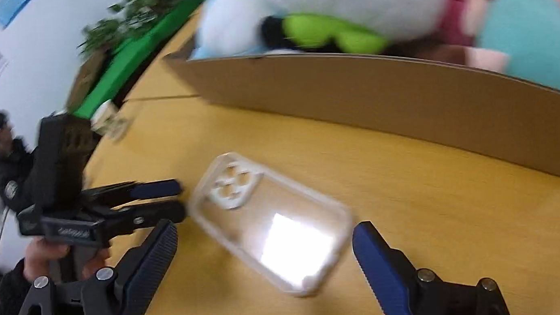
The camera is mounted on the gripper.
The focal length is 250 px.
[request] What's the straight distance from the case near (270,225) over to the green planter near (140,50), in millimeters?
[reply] 1109 millimeters
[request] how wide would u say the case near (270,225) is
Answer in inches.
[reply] 3.3 inches
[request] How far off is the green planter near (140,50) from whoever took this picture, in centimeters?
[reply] 99.7 centimeters
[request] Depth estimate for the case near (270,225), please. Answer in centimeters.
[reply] 21.1 centimeters
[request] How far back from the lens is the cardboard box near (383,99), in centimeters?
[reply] 15.9 centimeters
